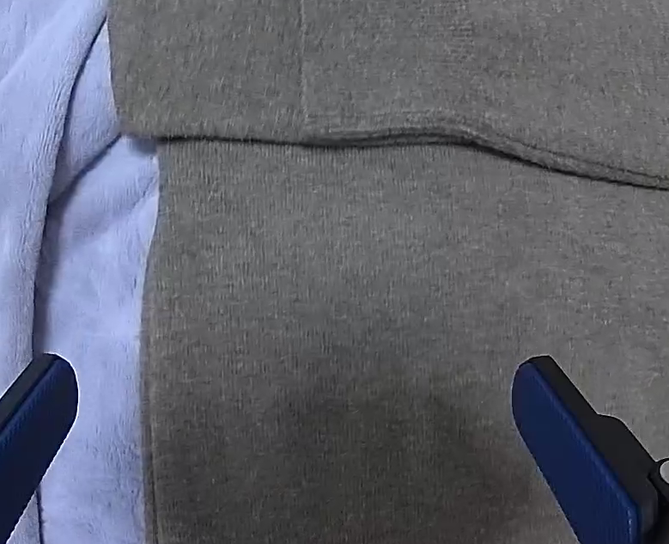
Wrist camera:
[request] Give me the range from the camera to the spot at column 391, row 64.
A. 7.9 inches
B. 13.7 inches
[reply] A.
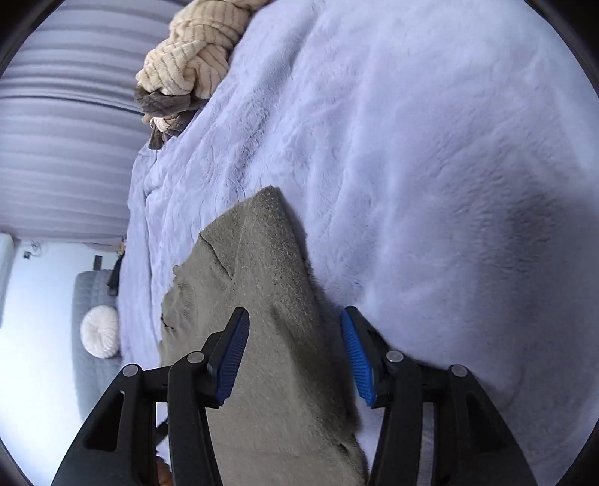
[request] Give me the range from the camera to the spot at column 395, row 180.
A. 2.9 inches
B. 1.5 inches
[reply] A.
